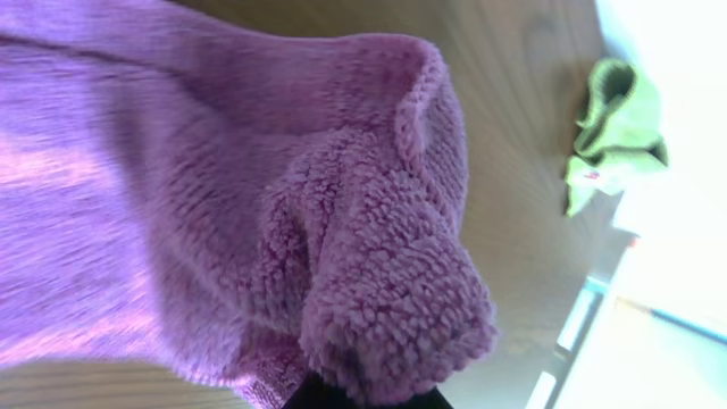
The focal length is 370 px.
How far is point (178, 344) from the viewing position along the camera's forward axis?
13.2 centimetres

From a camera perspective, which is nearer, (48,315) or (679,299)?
(48,315)

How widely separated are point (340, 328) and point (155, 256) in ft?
0.270

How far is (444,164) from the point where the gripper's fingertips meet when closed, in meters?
0.053

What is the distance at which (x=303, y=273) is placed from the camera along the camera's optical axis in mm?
117

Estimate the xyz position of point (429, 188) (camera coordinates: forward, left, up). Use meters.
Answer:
(0.098, -0.019, 0.004)

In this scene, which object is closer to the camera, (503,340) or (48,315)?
(48,315)

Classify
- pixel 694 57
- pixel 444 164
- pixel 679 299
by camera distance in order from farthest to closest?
pixel 679 299
pixel 694 57
pixel 444 164

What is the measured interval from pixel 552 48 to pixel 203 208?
1.027ft

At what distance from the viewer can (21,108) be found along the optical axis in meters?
0.098

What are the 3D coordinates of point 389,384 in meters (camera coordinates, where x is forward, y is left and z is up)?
(0.059, -0.005, -0.029)

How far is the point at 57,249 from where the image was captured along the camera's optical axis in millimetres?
111

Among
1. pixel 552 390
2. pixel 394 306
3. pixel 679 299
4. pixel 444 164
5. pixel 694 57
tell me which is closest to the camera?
pixel 394 306

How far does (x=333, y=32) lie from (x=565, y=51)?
259 mm

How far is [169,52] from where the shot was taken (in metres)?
0.117

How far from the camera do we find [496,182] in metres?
0.310

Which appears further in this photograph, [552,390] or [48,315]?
[552,390]

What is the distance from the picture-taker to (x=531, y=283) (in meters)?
0.454

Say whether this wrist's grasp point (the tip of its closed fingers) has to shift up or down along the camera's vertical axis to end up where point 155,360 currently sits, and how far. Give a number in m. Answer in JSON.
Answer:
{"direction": "down", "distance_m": 0.030}

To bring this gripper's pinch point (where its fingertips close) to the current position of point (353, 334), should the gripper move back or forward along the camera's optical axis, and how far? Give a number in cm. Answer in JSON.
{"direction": "back", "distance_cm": 2.4}

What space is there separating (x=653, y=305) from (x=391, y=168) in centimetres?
215.7

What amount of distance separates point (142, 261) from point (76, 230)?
2.1cm

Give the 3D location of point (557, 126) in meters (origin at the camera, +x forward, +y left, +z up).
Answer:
(0.363, -0.195, 0.075)

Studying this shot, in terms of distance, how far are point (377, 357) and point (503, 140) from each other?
268 millimetres

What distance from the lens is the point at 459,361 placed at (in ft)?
0.242

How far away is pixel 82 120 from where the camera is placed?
0.106 metres

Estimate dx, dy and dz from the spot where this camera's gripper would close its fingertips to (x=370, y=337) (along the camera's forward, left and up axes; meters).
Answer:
(-0.025, -0.002, 0.009)
